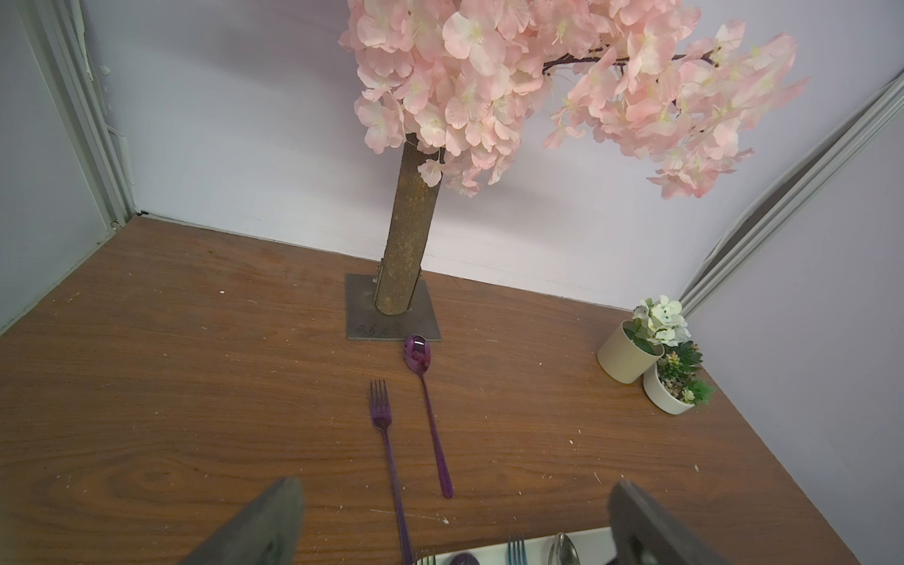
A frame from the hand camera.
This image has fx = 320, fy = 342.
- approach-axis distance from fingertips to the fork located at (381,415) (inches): 9.6
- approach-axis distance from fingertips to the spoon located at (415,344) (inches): 13.5
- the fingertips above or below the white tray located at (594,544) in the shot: above
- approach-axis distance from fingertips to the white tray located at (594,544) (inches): 6.2
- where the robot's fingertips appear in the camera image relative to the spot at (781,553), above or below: above
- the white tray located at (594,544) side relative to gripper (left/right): right
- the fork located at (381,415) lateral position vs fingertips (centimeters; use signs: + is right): -9.1
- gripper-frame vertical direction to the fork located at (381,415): down
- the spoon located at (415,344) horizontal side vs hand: left
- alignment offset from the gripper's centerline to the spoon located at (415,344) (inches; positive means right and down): -2.2, 7.0
